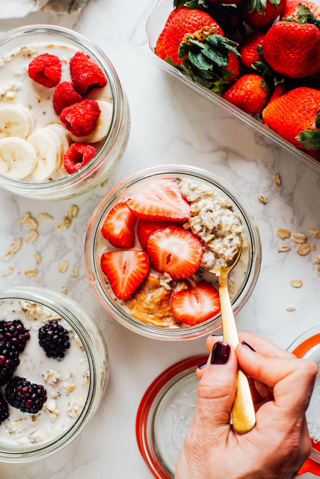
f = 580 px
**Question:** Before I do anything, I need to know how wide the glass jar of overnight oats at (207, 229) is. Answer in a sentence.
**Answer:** I'd put it at 0.115 m.

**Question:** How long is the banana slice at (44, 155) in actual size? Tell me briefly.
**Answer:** 0.034 m.

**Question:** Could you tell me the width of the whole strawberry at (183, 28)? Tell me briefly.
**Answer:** Approximately 0.036 m.

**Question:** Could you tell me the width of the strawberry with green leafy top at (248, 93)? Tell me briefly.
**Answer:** The strawberry with green leafy top at (248, 93): about 0.027 m.

